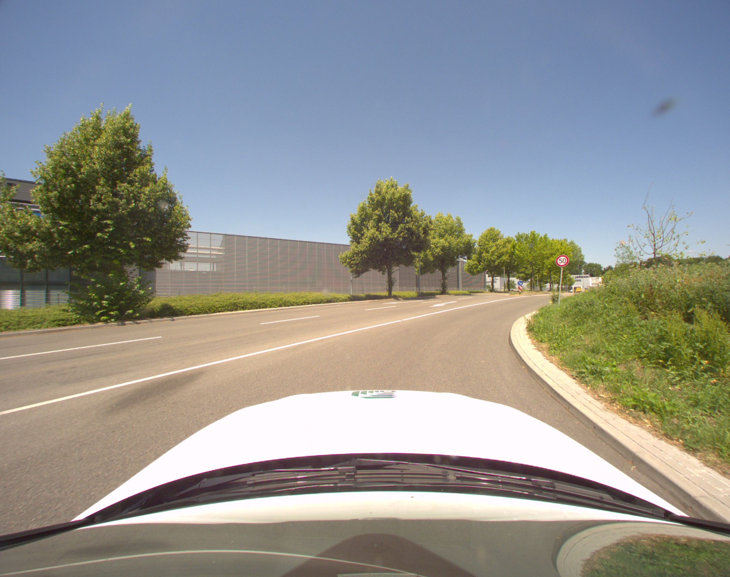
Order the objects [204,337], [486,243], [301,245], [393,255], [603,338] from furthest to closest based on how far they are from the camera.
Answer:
[486,243] > [301,245] > [393,255] > [204,337] > [603,338]

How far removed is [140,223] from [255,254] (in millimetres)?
22099

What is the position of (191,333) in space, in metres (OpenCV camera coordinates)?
(-5.56, 1.44, 8.52)

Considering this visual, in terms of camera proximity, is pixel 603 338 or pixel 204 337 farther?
pixel 204 337

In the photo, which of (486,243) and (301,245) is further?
(486,243)

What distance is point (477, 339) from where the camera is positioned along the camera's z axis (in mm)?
7538

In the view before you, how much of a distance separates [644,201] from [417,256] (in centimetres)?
1729

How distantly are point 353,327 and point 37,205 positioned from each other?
1109 centimetres

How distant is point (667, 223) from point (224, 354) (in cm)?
1502

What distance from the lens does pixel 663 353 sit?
13.9 feet

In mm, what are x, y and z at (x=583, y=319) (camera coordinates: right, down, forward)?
(6245, 929, 7980)

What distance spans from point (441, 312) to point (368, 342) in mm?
7517

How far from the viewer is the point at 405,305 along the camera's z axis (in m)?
17.5

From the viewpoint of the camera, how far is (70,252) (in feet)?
31.5

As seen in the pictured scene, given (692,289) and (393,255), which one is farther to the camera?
(393,255)

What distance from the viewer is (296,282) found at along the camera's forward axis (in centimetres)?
3548

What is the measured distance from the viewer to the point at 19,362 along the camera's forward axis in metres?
5.52

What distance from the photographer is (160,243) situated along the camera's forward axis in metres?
11.9

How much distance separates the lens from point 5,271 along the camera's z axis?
78.5ft

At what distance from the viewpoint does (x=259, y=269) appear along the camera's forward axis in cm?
3312

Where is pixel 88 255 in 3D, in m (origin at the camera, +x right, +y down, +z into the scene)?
(-10.91, -1.20, 10.60)

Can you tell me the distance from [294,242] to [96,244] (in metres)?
25.8

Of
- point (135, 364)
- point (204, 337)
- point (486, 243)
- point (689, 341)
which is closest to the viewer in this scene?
point (689, 341)
